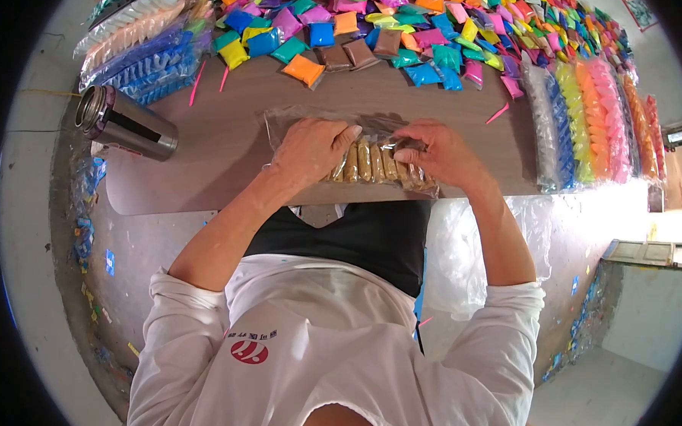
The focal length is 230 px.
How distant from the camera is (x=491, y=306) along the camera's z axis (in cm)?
28.7

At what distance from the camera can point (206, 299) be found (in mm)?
247

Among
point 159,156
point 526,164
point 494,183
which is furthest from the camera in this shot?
point 526,164

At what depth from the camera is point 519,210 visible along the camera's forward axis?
0.554 m

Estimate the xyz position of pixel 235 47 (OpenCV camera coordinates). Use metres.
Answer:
(-0.213, -0.322, 0.337)

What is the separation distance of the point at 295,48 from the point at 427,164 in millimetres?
316

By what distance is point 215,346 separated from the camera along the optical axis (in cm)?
22.5

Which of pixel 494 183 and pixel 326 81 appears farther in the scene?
pixel 326 81

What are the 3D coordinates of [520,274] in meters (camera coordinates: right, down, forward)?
(0.253, 0.090, 0.251)

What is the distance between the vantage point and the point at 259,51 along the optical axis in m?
0.348

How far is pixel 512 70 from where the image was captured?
354mm

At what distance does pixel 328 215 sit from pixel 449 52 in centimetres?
77.5

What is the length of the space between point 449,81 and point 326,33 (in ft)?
0.845

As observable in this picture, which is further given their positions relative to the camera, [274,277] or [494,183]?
[274,277]

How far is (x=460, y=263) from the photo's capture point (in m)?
0.639

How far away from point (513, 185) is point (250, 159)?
0.514 metres

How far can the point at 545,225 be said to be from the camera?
2.127 ft

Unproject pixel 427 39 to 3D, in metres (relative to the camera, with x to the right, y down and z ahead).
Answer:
(0.164, -0.337, 0.336)

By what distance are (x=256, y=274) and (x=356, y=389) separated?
29.3 cm

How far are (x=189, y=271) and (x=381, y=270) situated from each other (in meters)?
0.316

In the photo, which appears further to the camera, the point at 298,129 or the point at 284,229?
the point at 284,229

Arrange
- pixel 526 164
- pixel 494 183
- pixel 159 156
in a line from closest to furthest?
1. pixel 494 183
2. pixel 159 156
3. pixel 526 164

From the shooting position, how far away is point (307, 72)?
349 millimetres
